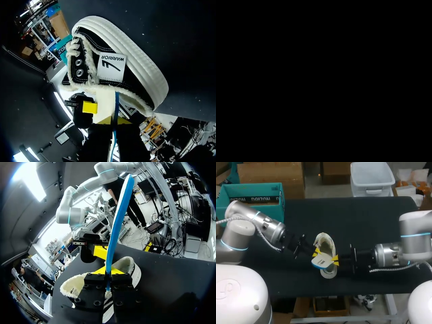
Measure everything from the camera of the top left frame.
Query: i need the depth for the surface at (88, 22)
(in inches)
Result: About 4.3 in.
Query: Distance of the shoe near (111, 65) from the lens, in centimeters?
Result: About 9.5 cm.
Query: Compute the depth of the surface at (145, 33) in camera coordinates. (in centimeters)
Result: About 7.3 cm.
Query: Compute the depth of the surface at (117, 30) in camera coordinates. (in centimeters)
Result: About 10.0 cm.
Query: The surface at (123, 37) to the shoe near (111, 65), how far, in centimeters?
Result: About 4.8 cm.
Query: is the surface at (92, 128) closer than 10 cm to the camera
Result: Yes.
